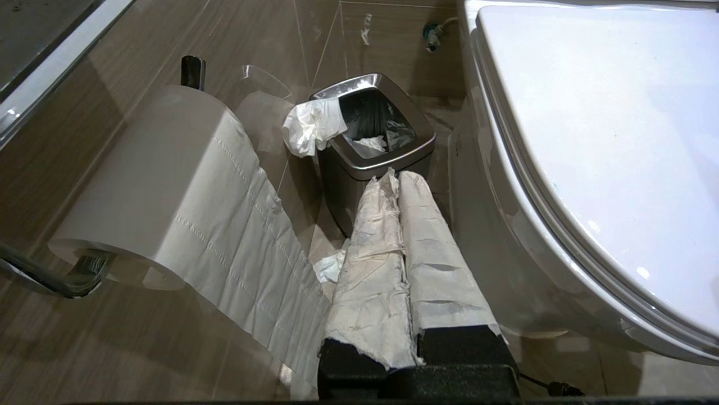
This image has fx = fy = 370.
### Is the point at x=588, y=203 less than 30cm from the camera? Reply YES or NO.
NO

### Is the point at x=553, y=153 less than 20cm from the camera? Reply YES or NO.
NO

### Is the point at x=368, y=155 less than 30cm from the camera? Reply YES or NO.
NO

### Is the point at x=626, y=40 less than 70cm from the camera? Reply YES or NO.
YES

